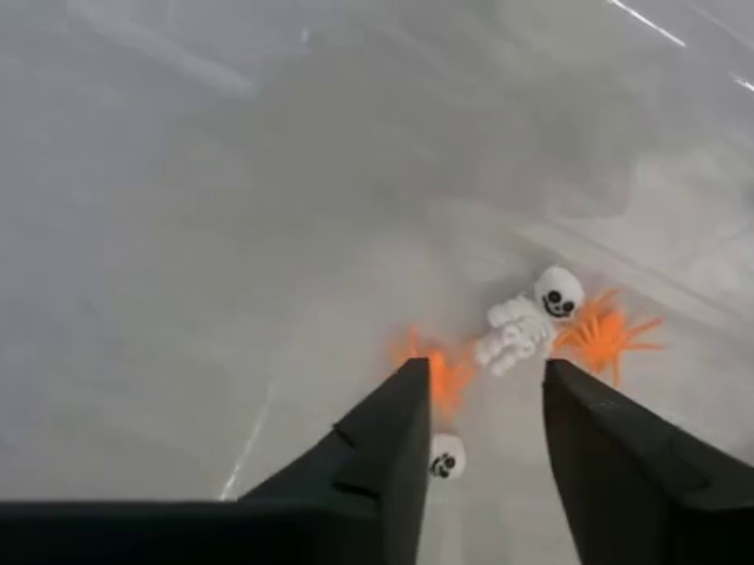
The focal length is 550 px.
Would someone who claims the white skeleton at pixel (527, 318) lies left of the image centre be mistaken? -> yes
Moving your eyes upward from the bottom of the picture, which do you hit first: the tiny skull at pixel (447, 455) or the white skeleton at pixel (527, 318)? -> the tiny skull
